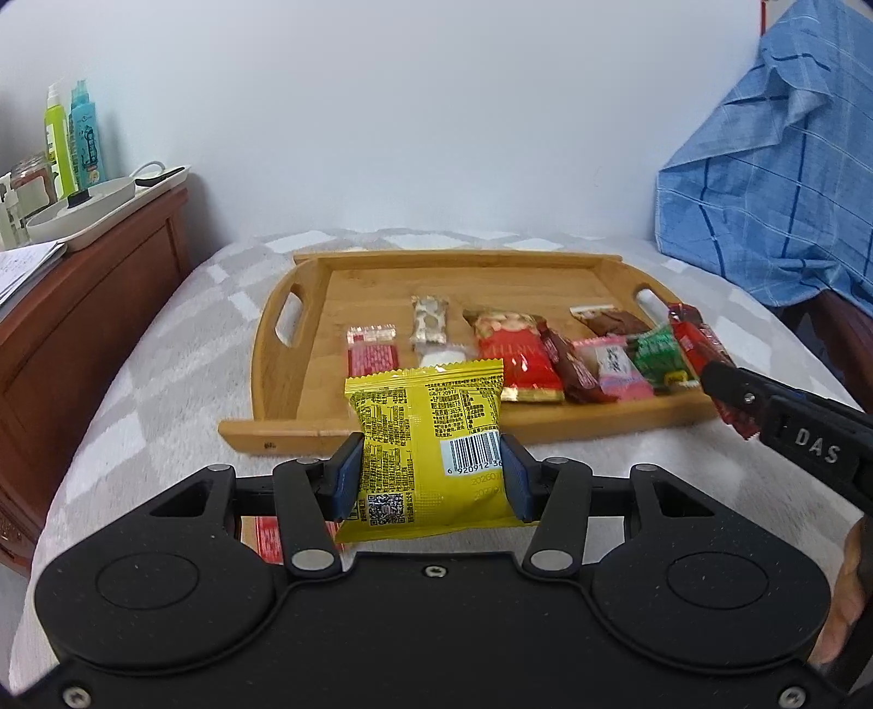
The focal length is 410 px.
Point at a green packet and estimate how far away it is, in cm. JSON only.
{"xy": [658, 352], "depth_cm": 27.7}
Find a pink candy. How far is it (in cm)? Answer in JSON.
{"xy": [620, 368], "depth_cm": 26.6}
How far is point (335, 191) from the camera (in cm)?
59.9
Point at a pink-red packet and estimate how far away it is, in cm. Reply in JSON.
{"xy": [372, 352], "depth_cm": 29.9}
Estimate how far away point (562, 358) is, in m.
0.269
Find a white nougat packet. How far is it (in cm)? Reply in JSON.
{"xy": [431, 322], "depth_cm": 32.0}
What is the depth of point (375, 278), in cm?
41.4
